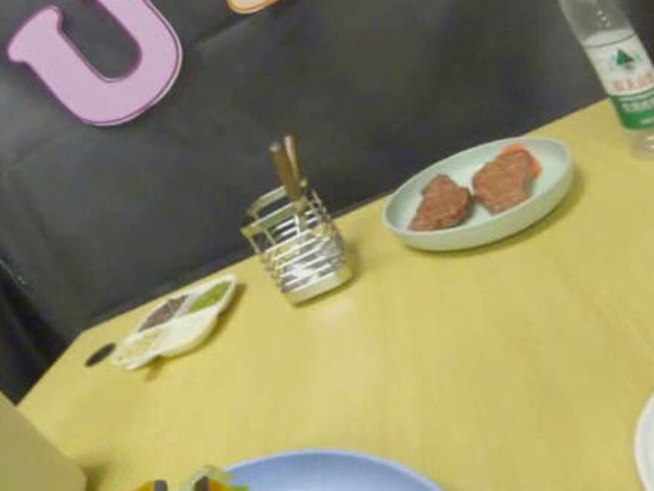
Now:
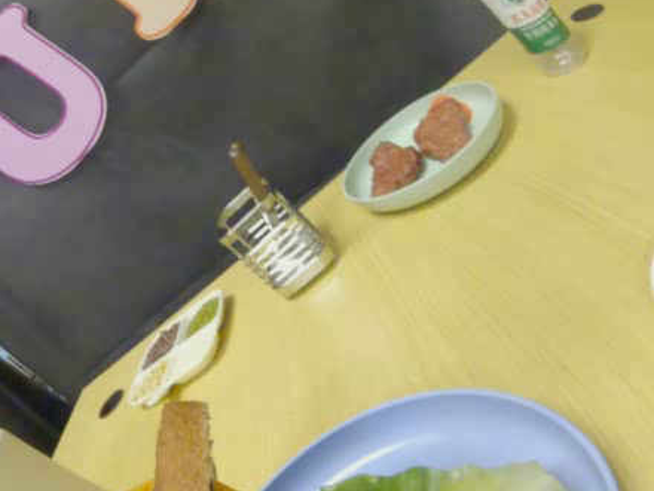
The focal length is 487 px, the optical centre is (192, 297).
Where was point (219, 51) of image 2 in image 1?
[308, 39]
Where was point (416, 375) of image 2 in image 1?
[370, 428]
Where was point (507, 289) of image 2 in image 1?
[496, 370]
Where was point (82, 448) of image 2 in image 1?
[57, 391]
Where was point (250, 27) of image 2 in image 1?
[346, 23]
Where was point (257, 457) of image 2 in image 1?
[195, 457]
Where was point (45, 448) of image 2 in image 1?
[20, 382]
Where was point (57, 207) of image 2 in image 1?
[108, 151]
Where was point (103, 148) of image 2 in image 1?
[167, 105]
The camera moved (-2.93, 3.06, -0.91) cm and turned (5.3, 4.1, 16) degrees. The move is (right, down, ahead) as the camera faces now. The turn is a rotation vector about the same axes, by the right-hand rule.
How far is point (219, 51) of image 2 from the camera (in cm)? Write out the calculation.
Same point in image 1: (308, 39)
Lens distortion: too large to triangulate
Depth by eye ≈ 69.0 cm
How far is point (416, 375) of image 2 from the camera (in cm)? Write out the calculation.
Same point in image 1: (370, 428)
Lens distortion: too large to triangulate
Depth by eye ≈ 29.1 cm
